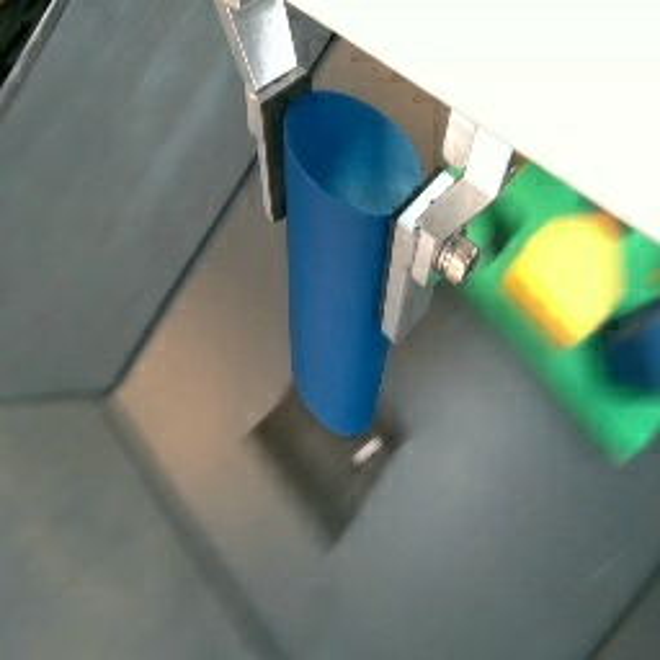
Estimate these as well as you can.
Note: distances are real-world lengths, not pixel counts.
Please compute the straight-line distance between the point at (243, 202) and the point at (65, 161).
0.185m.
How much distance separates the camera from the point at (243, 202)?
0.475m.
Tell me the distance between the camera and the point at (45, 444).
0.454m.
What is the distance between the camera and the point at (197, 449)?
0.465m.
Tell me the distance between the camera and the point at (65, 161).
0.415m.
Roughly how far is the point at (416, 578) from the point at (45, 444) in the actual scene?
0.421m.
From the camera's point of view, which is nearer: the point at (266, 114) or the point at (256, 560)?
The point at (266, 114).
